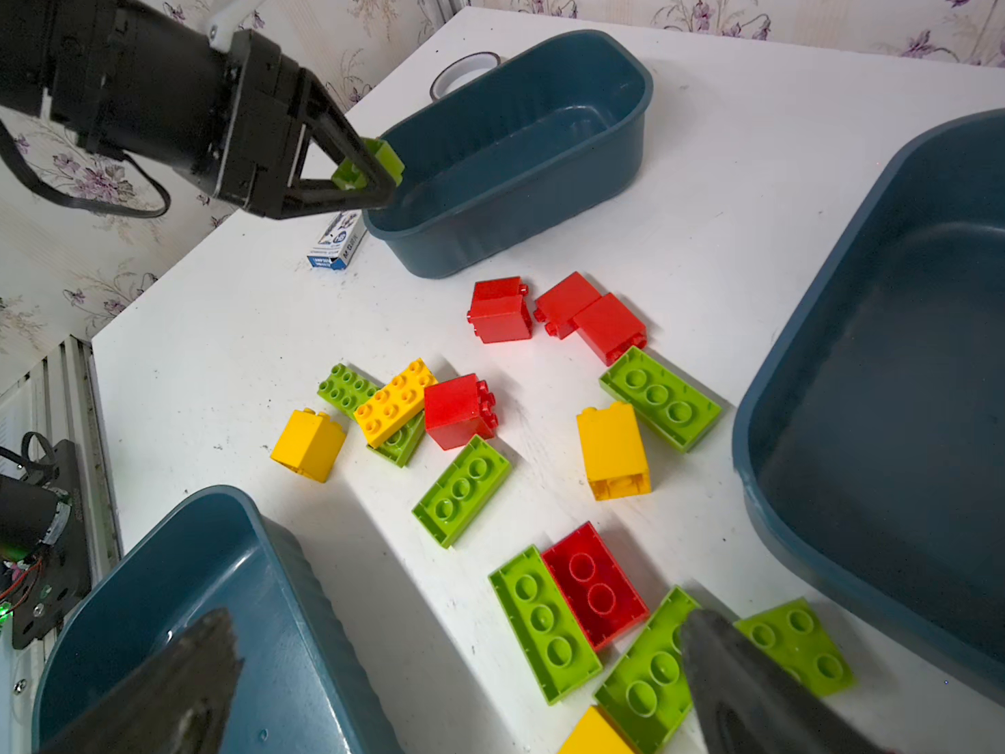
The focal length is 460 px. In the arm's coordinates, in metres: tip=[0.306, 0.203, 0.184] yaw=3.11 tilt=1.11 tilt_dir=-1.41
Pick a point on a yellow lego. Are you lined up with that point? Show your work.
Yellow lego: at (607, 428)
Where the gripper would land if it went straight down: (576, 675)
Offset right in the image ≈ 0.038 m
Offset up in the image ≈ 0.107 m
Image right, in the arm's axes = (cos(yaw), sin(yaw)) = (cos(3.11), sin(3.11)) = (-1.000, 0.032)
Image up, in the arm's axes = (-sin(yaw), cos(yaw)) = (-0.032, -1.000)
Move = offset right × image right + offset up × image up = 0.038 × (-1.000, 0.032) + 0.107 × (-0.032, -1.000) = (-0.041, -0.106) m
Target = tip + move = (0.306, 0.203) + (-0.041, -0.106) = (0.265, 0.097) m
Distance to move = √((-0.041)² + (-0.106)²) = 0.114 m
Lined up (within 0.02 m)? 0.114 ≥ 0.02, so no
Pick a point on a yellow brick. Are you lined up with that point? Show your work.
Yellow brick: at (384, 414)
Where the gripper would land if it went straight down: (576, 675)
Offset right in the image ≈ -0.109 m
Offset up in the image ≈ 0.152 m
Image right, in the arm's axes = (cos(yaw), sin(yaw)) = (cos(3.11), sin(3.11)) = (-1.000, 0.032)
Image up, in the arm's axes = (-sin(yaw), cos(yaw)) = (-0.032, -1.000)
Move = offset right × image right + offset up × image up = -0.109 × (-1.000, 0.032) + 0.152 × (-0.032, -1.000) = (0.104, -0.155) m
Target = tip + move = (0.306, 0.203) + (0.104, -0.155) = (0.410, 0.048) m
Distance to move = √(0.104² + (-0.155)²) = 0.187 m
Lined up (within 0.02 m)? 0.187 ≥ 0.02, so no
